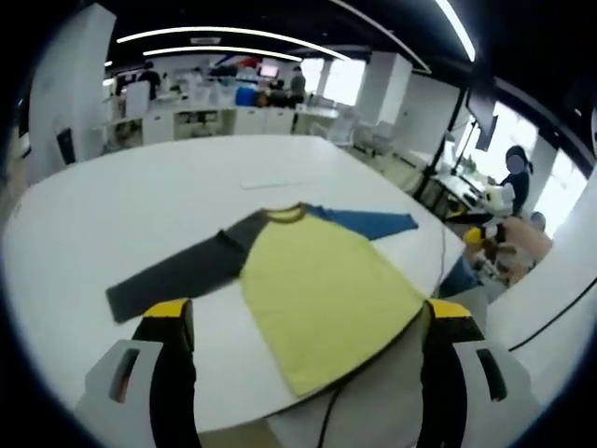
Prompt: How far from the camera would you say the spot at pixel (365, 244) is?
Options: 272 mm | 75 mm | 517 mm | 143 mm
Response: 517 mm

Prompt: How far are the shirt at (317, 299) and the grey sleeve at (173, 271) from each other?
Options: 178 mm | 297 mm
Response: 297 mm

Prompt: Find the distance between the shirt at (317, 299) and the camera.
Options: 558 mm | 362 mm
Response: 362 mm

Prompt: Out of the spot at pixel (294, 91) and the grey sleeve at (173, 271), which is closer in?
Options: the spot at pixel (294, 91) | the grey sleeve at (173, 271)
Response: the grey sleeve at (173, 271)

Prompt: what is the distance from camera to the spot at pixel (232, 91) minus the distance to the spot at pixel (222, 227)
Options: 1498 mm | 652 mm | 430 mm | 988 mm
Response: 1498 mm

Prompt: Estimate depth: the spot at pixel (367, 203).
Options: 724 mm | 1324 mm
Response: 724 mm

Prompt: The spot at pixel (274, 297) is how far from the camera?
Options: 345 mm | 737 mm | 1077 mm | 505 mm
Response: 345 mm

